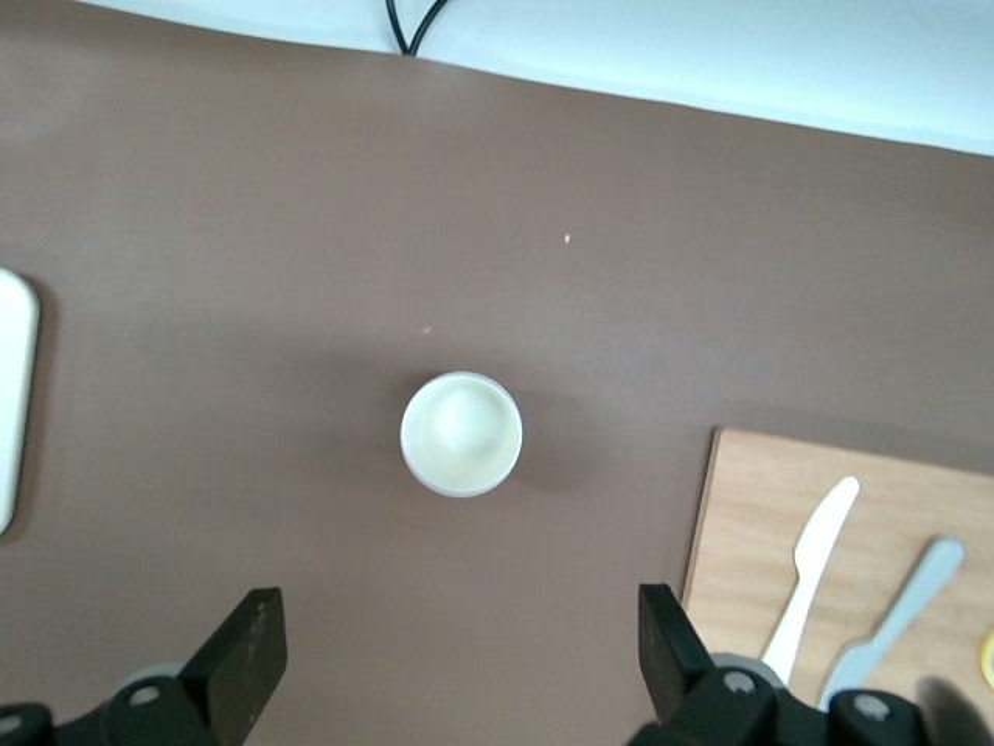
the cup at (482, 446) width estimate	8.1 centimeters.
